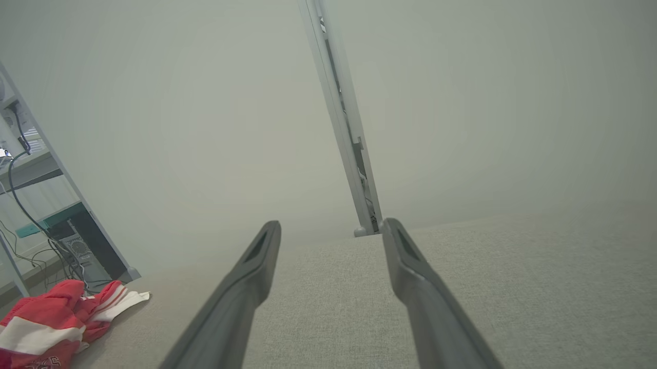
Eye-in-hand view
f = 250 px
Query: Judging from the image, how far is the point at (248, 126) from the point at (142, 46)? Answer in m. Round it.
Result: Roughly 0.33m
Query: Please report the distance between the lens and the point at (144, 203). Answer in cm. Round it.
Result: Roughly 85cm
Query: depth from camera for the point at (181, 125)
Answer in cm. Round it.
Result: Roughly 71cm
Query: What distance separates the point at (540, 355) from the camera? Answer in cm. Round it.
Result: Roughly 19cm
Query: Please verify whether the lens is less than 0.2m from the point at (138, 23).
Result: No
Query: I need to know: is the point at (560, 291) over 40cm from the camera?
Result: No
